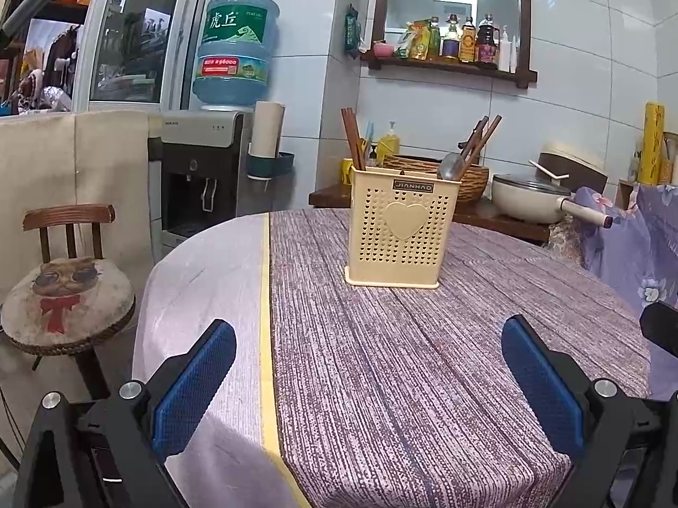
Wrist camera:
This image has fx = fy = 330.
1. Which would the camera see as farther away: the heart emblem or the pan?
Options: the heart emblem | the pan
the pan
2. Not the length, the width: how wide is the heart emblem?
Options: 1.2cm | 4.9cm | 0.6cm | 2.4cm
4.9cm
